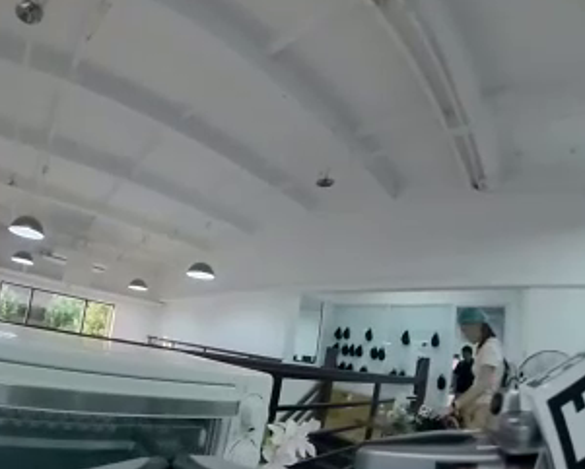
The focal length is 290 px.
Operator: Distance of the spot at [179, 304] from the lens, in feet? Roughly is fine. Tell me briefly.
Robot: About 18ft.
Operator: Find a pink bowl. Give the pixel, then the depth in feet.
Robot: I can't spot any pink bowl.
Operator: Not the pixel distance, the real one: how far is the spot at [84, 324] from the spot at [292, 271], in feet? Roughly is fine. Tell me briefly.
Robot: Somewhere around 13ft.
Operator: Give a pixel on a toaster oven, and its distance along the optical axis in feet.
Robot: [88, 429], 1ft
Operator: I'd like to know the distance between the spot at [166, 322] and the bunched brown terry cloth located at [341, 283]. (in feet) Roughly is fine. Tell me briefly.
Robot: No bunched brown terry cloth in view, so I can't say.
